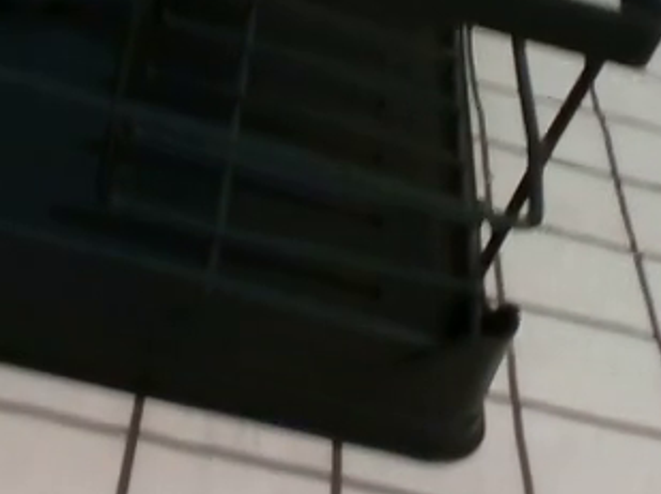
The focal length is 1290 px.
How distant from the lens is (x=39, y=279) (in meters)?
0.295

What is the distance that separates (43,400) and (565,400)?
0.450 feet

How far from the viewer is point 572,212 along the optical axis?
0.406 metres

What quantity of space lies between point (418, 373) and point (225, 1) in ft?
0.556

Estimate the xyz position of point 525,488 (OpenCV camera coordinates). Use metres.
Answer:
(0.047, 0.058, 0.317)

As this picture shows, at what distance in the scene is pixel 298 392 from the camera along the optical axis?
0.301 meters

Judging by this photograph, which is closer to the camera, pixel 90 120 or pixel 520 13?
pixel 520 13

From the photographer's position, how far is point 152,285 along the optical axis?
0.296 m

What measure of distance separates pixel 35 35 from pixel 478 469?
18.0 cm

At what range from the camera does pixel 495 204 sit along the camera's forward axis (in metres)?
0.398

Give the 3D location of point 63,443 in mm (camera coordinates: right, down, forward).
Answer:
(-58, 43, 282)

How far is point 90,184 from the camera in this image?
1.109ft

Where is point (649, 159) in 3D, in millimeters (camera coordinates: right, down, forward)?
(108, -30, 441)

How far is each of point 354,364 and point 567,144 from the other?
6.42 inches

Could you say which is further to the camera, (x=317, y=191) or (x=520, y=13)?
(x=317, y=191)

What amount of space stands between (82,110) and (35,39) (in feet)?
0.111

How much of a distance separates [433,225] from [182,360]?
0.100 meters

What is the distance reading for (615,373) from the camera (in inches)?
14.07

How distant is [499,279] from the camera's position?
1.219 feet

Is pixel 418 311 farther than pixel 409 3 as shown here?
Yes

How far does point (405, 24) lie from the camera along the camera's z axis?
443mm
